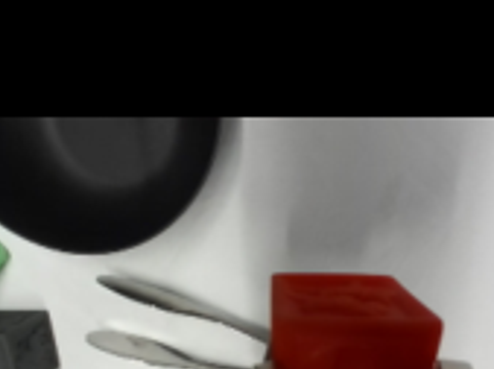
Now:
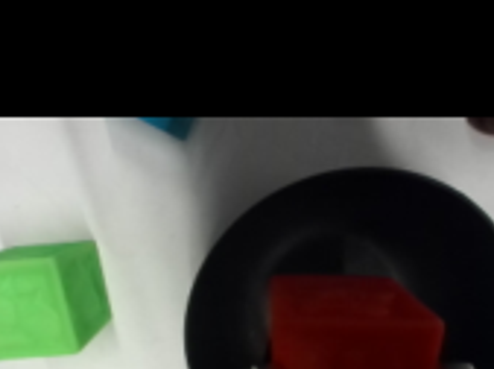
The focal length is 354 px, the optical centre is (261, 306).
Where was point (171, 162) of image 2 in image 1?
out of view
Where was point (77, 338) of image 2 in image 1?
out of view
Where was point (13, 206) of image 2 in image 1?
out of view
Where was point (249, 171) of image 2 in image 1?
out of view
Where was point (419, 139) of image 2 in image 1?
out of view
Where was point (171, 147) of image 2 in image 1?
out of view
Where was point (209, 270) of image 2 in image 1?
out of view
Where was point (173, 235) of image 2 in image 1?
out of view
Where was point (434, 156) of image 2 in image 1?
out of view
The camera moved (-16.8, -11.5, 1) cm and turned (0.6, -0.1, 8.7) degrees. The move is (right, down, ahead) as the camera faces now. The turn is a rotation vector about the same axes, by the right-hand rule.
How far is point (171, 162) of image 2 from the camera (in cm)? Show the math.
Same point in image 1: out of view, so can't triangulate
Depth by eye ≈ 21.7 cm
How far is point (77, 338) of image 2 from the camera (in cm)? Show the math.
Same point in image 1: out of view, so can't triangulate
Depth by eye ≈ 19.9 cm
